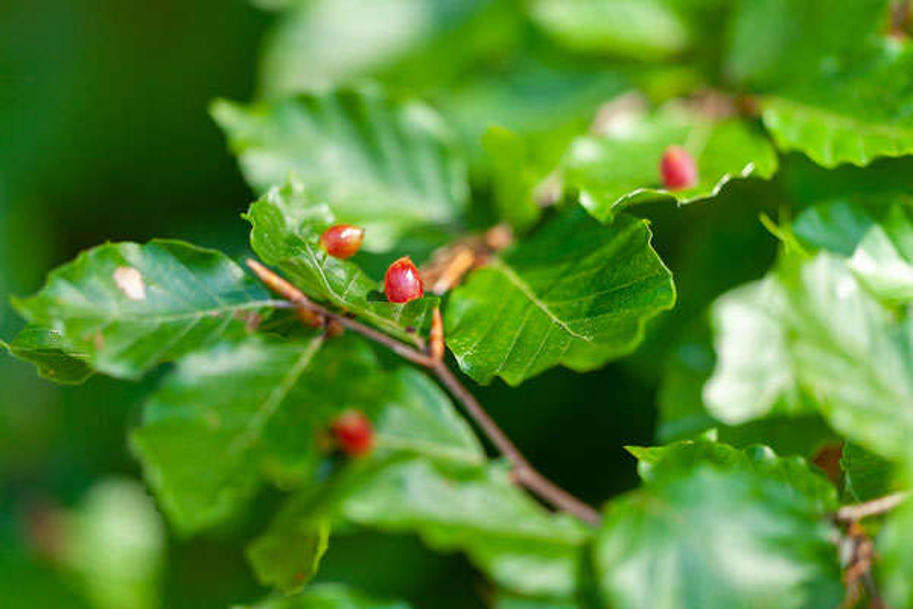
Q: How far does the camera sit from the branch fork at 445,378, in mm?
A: 277 millimetres.
